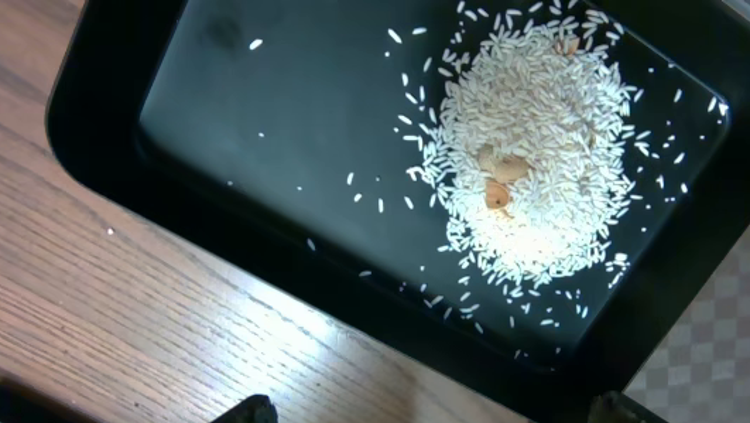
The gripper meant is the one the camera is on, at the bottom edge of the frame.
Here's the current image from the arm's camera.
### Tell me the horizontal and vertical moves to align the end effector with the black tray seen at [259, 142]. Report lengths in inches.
Left 3.2 in, up 1.0 in

